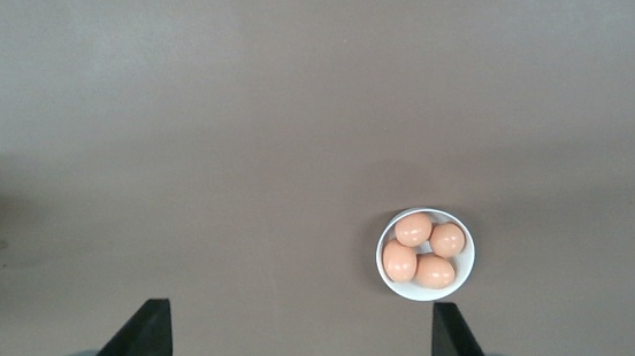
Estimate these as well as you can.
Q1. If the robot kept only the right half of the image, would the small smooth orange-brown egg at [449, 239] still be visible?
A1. yes

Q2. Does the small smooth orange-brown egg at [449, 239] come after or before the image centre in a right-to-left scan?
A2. before

